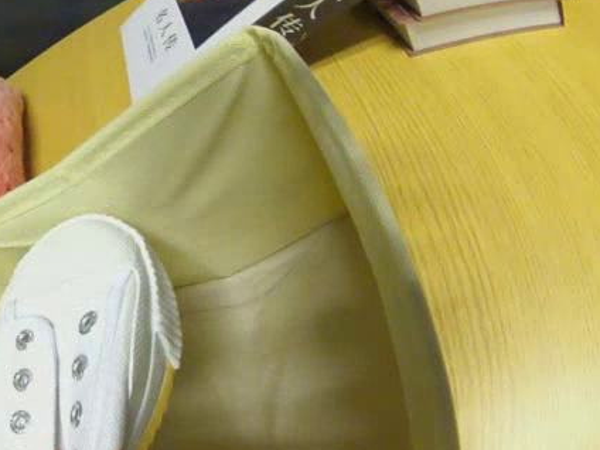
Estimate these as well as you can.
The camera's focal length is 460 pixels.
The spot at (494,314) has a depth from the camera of 10.4 inches.
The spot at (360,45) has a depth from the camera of 14.4 inches.
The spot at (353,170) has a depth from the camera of 5.1 inches.
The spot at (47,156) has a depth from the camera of 18.1 inches.
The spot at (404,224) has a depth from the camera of 12.0 inches.
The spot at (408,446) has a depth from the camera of 9.7 inches.
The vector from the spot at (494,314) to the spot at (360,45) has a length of 9.9 inches.
